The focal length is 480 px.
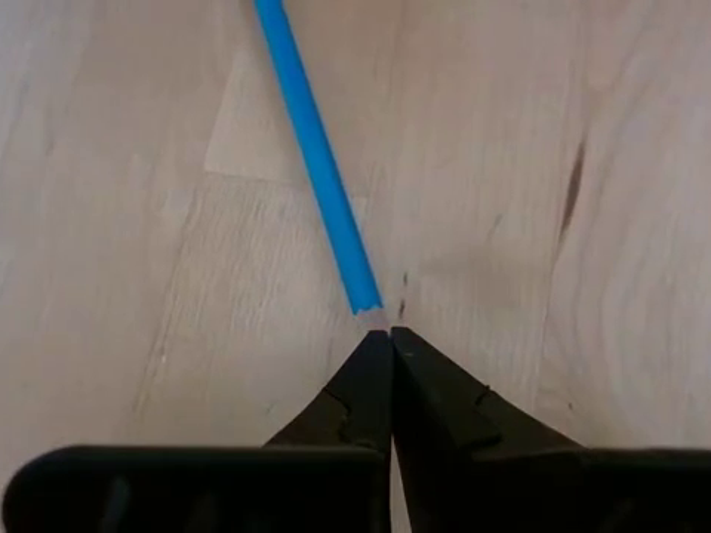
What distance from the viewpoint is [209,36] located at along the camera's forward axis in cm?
13.7

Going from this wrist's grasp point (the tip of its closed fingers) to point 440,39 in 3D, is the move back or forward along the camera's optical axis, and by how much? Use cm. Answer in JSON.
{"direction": "forward", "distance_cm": 2.5}

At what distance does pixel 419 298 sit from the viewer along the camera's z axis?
114mm

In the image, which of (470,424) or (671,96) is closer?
(470,424)

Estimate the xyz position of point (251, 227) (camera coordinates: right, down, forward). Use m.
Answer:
(-0.027, -0.010, 0.122)

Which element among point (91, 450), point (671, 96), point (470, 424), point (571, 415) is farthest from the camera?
point (671, 96)

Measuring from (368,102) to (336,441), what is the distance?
0.10m

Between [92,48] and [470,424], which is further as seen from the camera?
[92,48]

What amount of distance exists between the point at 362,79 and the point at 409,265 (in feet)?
0.18

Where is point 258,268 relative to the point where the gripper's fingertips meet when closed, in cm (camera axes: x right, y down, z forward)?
(-2.9, -2.0, 1.0)

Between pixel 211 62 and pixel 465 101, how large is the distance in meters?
0.07

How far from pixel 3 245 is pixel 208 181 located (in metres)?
0.06

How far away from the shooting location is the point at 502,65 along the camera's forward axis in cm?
13.2

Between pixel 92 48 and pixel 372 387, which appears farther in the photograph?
pixel 92 48

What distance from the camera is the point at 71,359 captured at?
11.7 cm

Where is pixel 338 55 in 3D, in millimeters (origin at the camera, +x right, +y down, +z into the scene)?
(-5, -59, 134)

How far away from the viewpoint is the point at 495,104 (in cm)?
12.9

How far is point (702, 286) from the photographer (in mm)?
117

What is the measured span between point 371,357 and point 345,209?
3.9 cm

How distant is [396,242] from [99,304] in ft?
0.25

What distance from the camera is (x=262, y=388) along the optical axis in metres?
0.11

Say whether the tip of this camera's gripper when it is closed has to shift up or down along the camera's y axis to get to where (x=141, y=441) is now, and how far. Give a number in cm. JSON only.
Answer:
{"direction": "down", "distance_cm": 2.2}

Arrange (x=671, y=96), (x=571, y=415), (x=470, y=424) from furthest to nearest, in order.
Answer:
(x=671, y=96) > (x=571, y=415) > (x=470, y=424)

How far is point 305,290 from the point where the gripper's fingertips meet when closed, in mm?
23

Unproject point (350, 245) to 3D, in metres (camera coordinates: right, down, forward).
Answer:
(-0.001, -0.005, 0.112)

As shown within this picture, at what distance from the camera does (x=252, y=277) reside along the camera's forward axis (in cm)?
11.9

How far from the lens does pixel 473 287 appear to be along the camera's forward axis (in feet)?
0.38
